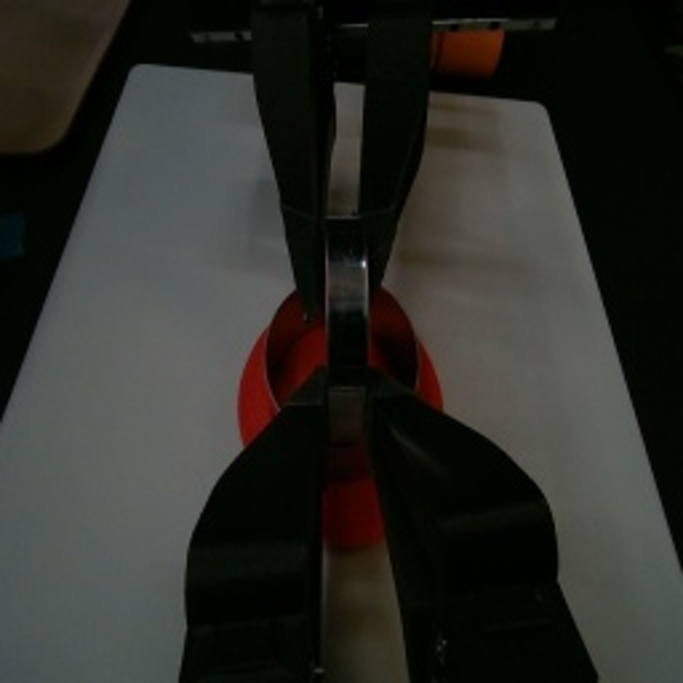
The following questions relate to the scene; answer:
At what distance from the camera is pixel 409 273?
0.17 meters

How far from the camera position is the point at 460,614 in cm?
6.9

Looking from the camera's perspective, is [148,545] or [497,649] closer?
[497,649]

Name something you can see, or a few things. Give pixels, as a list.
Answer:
- dough (254, 398)
- cutter wall (342, 294)

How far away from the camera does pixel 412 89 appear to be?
0.12 meters

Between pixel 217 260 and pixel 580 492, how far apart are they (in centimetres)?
14.5

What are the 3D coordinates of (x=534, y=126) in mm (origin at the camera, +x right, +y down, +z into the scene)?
(92, -77, 198)

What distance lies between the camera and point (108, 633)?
11.6cm

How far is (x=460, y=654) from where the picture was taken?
0.07 meters

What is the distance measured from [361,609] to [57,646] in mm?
85

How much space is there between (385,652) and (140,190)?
155mm

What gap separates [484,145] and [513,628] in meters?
0.17

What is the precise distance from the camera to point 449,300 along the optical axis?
161mm

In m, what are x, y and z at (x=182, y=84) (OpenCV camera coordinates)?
(-0.073, -0.089, 0.189)

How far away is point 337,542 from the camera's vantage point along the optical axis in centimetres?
12.2

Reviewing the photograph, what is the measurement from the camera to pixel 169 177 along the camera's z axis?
170 millimetres

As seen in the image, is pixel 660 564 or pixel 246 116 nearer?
pixel 660 564

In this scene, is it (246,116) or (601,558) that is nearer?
(601,558)
